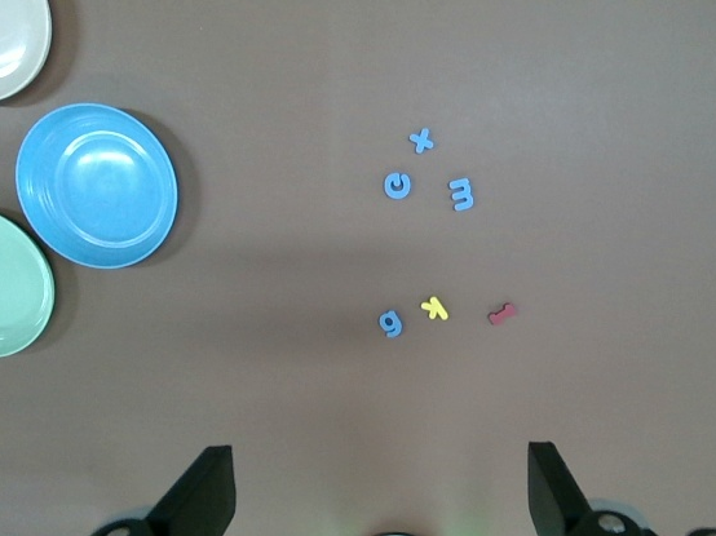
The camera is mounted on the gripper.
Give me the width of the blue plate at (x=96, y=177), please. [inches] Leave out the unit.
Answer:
7.6
